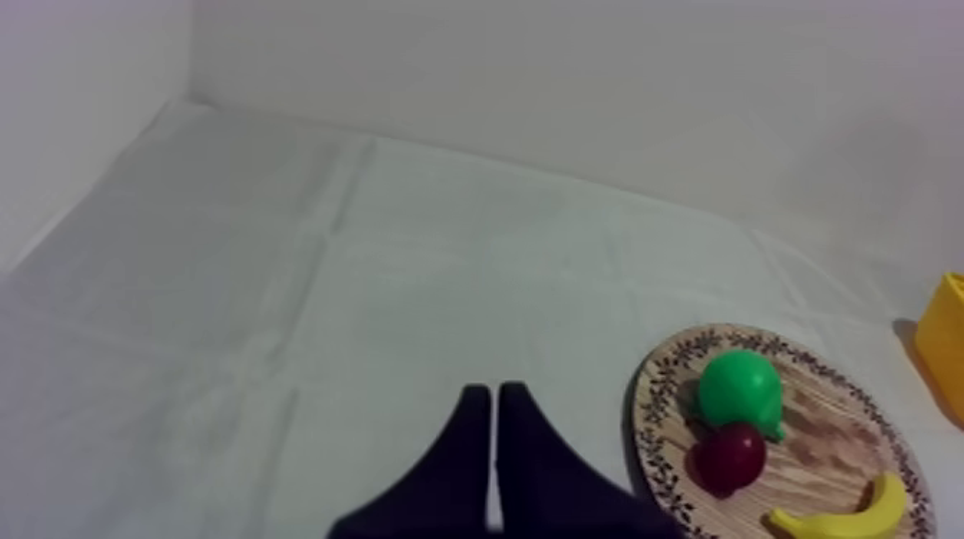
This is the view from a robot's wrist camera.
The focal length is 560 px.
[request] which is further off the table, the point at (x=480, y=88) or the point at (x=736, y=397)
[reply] The point at (x=480, y=88) is higher.
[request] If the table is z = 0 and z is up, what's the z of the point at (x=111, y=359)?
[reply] Its height is 0.0 centimeters.
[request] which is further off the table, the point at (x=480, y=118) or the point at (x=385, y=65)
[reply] It's the point at (x=385, y=65).
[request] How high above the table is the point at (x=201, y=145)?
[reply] It's 0.0 centimeters up.
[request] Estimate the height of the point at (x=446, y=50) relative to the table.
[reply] Its height is 12.0 centimeters.
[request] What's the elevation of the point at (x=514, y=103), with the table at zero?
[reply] It's 7.5 centimeters up.
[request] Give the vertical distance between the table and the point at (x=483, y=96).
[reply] Its height is 7.6 centimeters.
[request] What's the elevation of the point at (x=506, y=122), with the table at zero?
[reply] It's 5.0 centimeters up.
